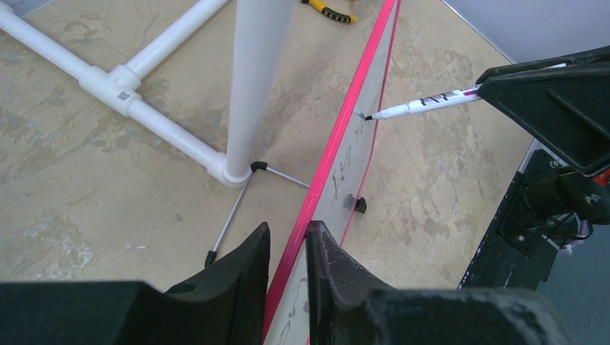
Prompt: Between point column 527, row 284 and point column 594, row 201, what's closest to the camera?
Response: Point column 594, row 201 is closer.

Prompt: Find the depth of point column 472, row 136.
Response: I'd estimate 542mm.

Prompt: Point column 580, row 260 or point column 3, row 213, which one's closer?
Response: Point column 3, row 213, it seems.

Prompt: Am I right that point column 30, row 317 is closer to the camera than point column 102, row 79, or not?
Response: yes

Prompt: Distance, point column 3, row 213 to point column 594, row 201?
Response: Best guess: 738mm.

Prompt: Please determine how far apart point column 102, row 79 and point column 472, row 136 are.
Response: ~570mm

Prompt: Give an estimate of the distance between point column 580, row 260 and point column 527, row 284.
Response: Approximately 131mm.

